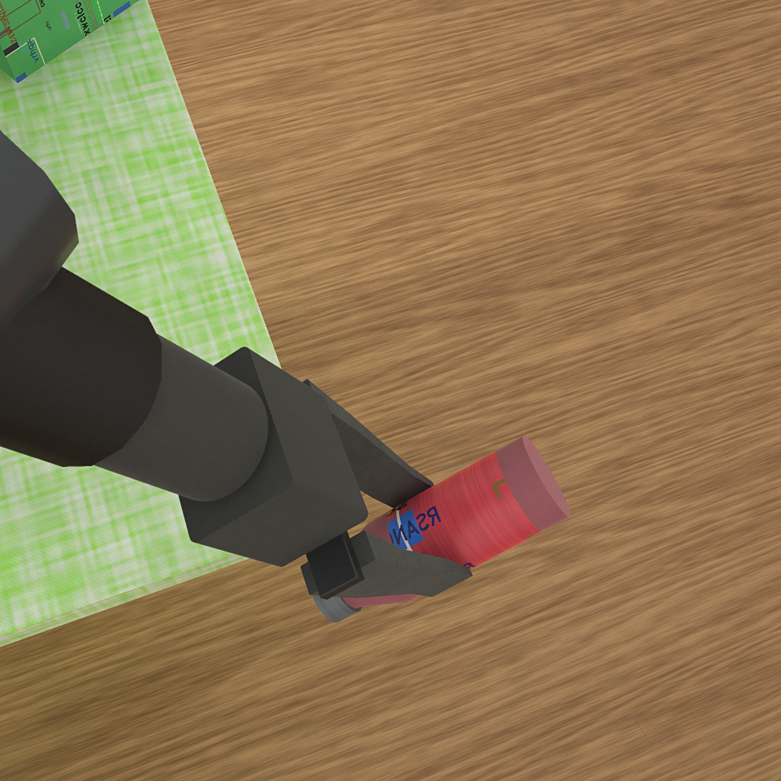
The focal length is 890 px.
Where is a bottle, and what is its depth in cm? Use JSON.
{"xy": [468, 516], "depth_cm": 42.1}
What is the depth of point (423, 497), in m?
0.439
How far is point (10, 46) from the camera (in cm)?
63.2
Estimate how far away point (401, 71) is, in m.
1.600
